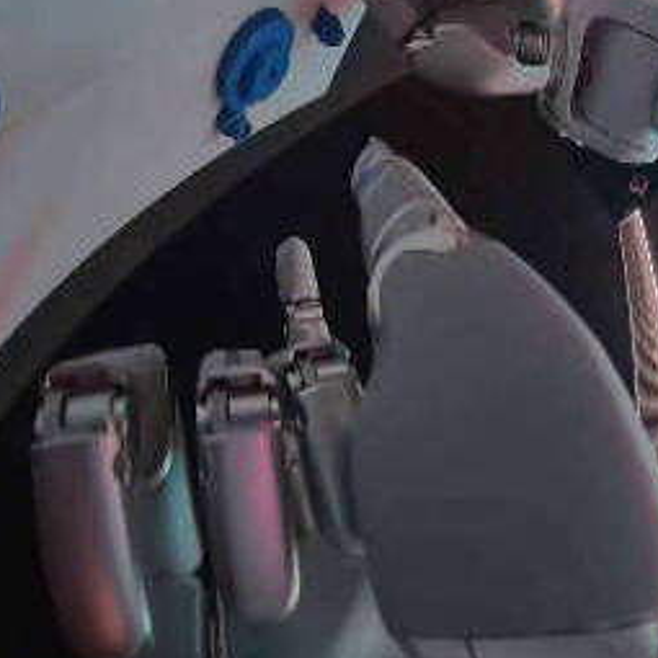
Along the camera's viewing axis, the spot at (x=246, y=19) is 17.4cm out.
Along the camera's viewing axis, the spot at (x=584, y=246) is 146.7cm out.
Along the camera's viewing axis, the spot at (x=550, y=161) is 161.9cm out.
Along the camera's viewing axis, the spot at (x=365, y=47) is 36.5cm out.
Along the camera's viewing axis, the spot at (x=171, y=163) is 21.8cm out.
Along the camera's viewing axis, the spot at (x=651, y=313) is 133.6cm out.
